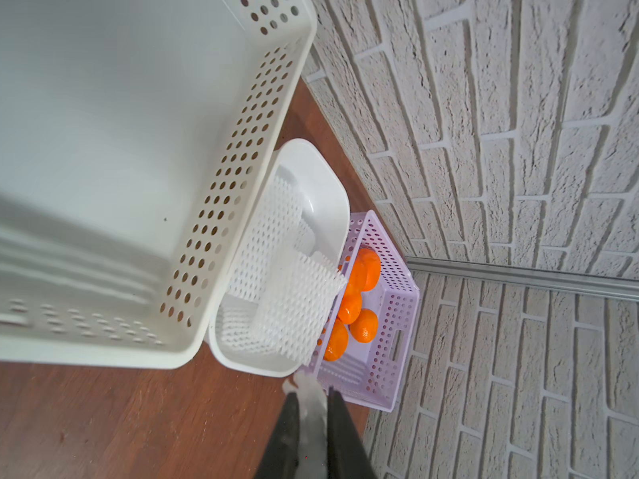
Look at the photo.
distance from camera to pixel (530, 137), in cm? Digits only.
38
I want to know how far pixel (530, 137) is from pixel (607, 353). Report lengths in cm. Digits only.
47
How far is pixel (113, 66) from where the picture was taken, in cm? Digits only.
22
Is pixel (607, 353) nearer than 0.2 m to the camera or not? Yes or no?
no
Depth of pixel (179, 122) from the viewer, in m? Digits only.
0.26
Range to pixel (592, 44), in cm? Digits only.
28
